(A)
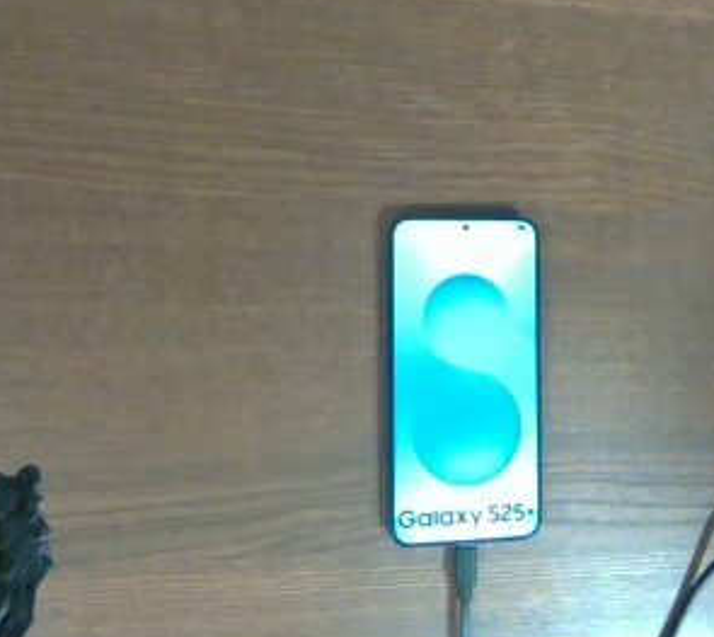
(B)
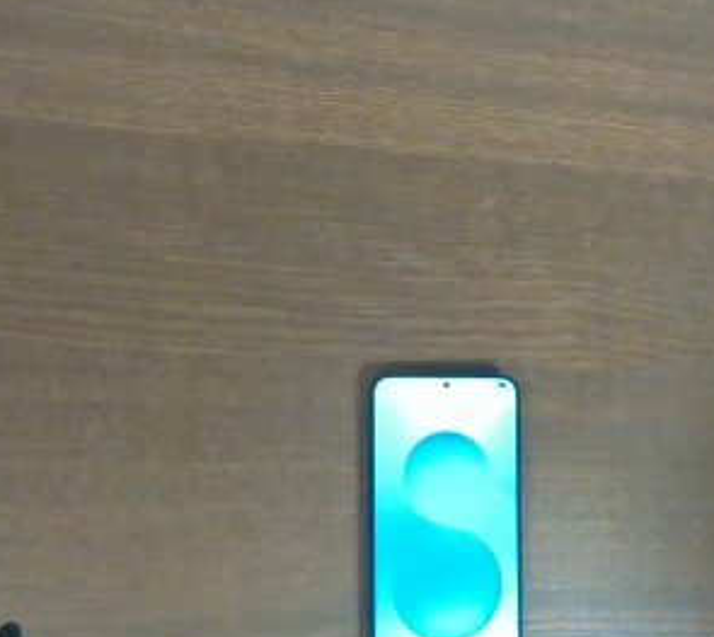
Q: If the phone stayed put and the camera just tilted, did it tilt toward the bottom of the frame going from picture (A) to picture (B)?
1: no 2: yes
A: 1
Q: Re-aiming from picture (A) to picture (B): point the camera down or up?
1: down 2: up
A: 2
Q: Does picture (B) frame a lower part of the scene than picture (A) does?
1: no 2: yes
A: 1
